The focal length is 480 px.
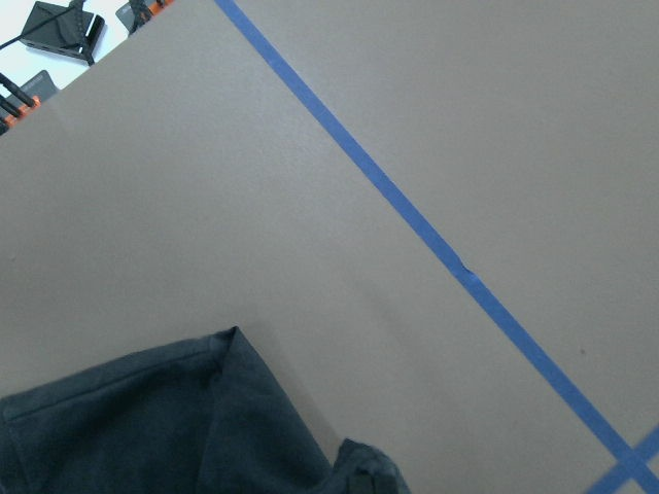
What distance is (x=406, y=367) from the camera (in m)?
0.275

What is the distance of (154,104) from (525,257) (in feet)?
0.853

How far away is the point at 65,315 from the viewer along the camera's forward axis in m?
0.296

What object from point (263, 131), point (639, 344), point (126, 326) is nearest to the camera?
point (639, 344)

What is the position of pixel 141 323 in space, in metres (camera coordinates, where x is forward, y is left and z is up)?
(0.292, 0.116, -0.048)

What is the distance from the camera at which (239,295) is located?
0.292 metres

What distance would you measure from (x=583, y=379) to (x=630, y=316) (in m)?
0.045

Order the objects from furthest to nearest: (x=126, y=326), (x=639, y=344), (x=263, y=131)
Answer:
(x=263, y=131), (x=126, y=326), (x=639, y=344)

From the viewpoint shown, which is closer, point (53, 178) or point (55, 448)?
point (55, 448)

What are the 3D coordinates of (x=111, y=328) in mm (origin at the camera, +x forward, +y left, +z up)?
(293, 135, -51)

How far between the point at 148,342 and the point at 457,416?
0.613 feet

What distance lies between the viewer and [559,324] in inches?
10.74

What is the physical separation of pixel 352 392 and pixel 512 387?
9.0cm

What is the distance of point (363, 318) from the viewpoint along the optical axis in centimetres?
28.3

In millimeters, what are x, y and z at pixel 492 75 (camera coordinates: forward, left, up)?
(307, -104, 110)

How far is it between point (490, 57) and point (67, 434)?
349mm

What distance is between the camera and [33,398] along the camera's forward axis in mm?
281

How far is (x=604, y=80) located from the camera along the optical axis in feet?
0.978

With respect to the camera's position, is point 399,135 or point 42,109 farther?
point 42,109

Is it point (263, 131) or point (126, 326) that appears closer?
point (126, 326)

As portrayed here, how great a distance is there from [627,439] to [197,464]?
0.238 meters

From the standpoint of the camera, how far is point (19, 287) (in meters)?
0.303

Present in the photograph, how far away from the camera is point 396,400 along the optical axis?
0.892 ft
